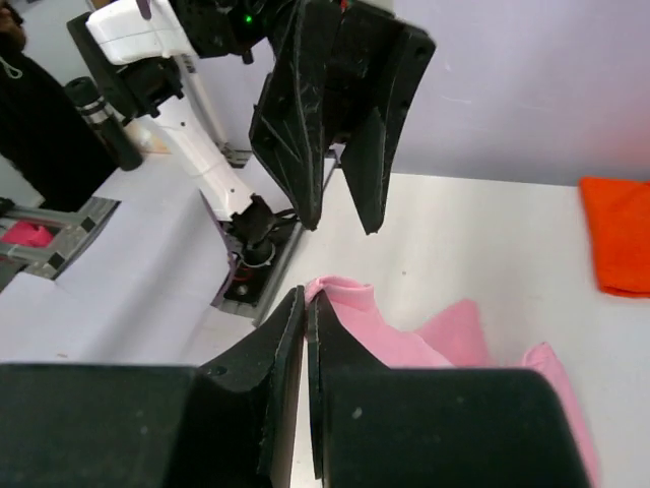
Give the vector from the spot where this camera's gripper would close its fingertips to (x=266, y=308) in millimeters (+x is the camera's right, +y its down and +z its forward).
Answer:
(-97, 86, 550)

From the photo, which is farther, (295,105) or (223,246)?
(223,246)

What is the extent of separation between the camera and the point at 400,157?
86.7 centimetres

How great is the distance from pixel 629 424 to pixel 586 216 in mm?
351

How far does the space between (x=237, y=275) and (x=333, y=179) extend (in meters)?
0.304

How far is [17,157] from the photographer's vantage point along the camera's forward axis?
4.336 ft

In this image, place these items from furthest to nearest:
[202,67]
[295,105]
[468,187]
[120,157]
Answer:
[120,157] > [202,67] > [468,187] > [295,105]

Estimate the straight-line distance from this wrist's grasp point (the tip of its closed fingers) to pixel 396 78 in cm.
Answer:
16.3

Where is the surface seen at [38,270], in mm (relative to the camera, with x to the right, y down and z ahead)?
(-629, 46, 861)

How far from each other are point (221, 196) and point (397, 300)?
328 mm

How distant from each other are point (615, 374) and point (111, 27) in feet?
2.455

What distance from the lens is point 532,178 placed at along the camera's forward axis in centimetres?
79.6

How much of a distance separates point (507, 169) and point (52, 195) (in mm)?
1480

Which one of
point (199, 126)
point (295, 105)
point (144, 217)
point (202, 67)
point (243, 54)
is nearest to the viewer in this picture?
point (295, 105)

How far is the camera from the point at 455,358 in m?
0.573

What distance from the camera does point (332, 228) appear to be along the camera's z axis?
0.788m

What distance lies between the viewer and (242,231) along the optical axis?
0.647m

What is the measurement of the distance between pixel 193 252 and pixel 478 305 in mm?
559

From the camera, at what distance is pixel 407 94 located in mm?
251

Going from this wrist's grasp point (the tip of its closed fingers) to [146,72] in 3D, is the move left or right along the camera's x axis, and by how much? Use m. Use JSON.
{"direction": "left", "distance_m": 0.217}

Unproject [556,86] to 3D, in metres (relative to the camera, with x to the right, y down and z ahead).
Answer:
(0.381, -0.269, 0.649)

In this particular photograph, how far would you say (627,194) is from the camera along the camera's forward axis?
0.674 meters

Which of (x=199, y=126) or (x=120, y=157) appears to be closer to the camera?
(x=199, y=126)

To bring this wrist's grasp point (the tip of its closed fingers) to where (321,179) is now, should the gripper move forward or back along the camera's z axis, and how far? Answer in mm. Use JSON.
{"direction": "forward", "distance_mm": 85}

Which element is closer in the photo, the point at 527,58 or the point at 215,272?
the point at 527,58

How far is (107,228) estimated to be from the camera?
92.9 centimetres

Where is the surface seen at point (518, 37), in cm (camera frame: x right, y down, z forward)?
(30.0, -33.1, 61.2)
